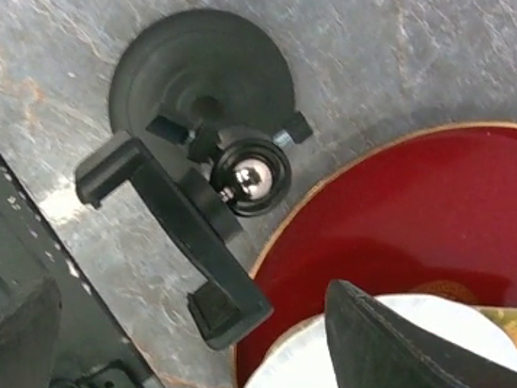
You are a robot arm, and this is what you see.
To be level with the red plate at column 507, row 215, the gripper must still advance 16.6 centimeters.
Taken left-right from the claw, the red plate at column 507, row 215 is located 21.5 centimeters right.
